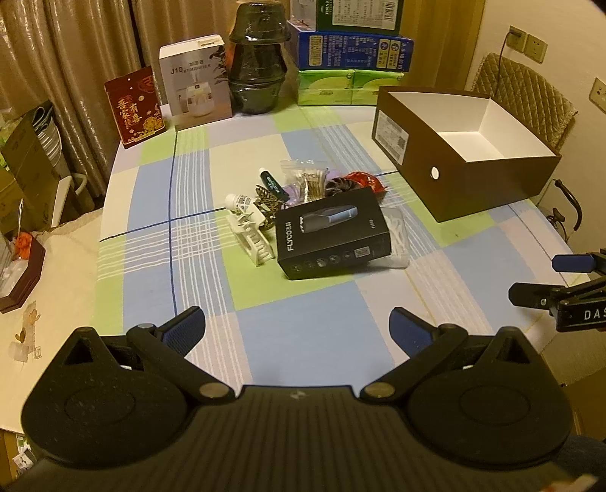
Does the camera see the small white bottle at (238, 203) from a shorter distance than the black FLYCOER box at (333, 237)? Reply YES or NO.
NO.

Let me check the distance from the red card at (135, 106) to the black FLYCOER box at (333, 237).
They're about 46.4 centimeters apart.

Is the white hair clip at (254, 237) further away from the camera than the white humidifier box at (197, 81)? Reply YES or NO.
NO.

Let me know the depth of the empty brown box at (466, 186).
Around 33.0 centimeters.

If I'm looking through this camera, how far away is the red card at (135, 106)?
44.0 centimeters.

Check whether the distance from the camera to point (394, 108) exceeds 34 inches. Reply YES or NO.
NO.

